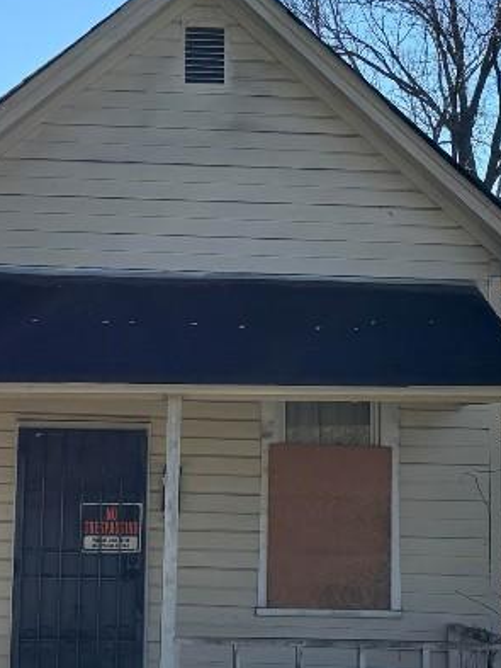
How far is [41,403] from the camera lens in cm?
1008

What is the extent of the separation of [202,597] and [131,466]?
1.15 metres

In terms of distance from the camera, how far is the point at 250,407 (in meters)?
10.3

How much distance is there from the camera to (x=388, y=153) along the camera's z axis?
402 inches

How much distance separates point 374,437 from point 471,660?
1.82 metres

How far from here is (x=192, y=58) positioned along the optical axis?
33.7 ft

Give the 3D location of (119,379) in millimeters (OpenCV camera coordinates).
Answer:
(-868, 304, 8589)

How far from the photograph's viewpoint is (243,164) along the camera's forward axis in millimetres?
10191

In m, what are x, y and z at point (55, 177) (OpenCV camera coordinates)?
(-1.52, -1.21, 10.01)

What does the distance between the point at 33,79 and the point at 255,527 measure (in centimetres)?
385

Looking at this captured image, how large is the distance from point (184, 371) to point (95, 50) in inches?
110

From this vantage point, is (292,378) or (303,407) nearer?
(292,378)

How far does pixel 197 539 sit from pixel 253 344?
186 centimetres

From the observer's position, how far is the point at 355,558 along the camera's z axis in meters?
10.1

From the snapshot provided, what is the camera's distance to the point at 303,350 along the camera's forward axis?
29.7ft

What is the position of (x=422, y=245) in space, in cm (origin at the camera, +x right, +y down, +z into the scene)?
(135, -70, 1022)

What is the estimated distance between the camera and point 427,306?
9.83 m

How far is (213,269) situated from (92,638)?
2999 millimetres

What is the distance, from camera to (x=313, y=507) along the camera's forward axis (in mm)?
10183
